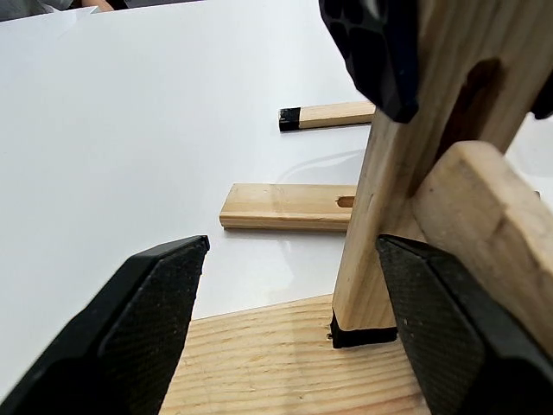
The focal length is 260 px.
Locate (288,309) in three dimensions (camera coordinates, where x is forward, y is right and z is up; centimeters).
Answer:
(16.5, 0.2, -5.4)

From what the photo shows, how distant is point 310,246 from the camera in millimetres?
212

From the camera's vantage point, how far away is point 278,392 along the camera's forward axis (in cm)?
14.1

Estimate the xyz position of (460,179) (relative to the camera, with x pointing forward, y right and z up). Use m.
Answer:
(0.068, 0.045, 0.012)

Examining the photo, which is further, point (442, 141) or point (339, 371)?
point (339, 371)

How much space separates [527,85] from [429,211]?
3.9 cm

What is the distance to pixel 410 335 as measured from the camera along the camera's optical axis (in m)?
0.075

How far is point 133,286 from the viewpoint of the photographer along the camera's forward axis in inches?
2.40

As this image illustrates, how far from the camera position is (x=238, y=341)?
15.7 cm

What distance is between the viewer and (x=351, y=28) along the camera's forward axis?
2.74 inches

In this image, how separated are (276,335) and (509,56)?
154mm

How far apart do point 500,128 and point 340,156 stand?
199 mm

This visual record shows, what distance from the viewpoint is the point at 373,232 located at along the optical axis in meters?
0.099

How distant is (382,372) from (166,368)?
4.64 inches

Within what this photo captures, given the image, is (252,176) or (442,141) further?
(252,176)

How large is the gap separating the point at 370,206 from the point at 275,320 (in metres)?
0.101

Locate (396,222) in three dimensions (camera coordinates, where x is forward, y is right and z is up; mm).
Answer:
(96, 41, 1)

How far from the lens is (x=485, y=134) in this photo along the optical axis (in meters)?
0.074

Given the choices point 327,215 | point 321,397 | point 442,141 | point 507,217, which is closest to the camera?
point 507,217

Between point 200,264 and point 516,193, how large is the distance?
93mm

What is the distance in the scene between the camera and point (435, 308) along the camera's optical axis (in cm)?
6.3

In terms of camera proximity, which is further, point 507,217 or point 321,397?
point 321,397

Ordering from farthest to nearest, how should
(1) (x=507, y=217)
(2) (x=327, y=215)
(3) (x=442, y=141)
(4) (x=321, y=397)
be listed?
(2) (x=327, y=215)
(4) (x=321, y=397)
(3) (x=442, y=141)
(1) (x=507, y=217)
